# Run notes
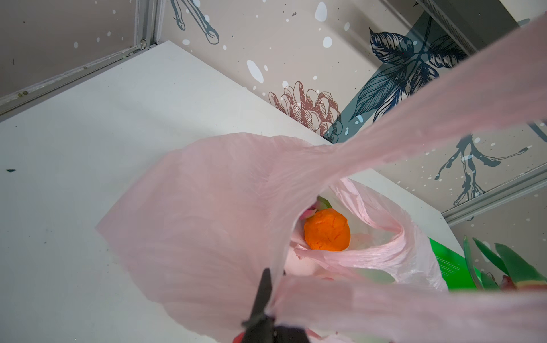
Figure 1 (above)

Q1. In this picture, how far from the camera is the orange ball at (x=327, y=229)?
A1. 258 millimeters

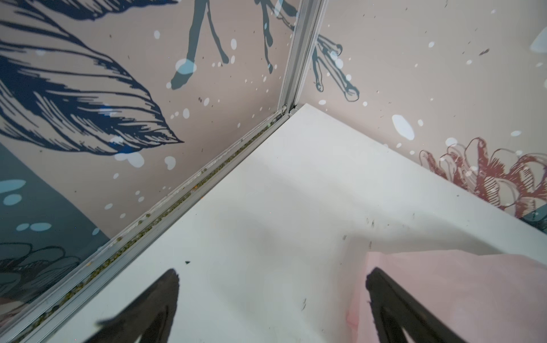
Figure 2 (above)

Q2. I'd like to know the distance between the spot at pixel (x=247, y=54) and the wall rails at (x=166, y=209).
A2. 278 millimeters

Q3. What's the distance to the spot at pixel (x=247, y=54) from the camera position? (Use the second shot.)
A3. 324 millimeters

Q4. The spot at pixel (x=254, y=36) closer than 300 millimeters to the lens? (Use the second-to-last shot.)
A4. no

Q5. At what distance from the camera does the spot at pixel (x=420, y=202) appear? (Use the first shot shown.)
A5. 743 millimeters

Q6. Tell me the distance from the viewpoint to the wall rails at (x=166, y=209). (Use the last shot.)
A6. 318 millimeters

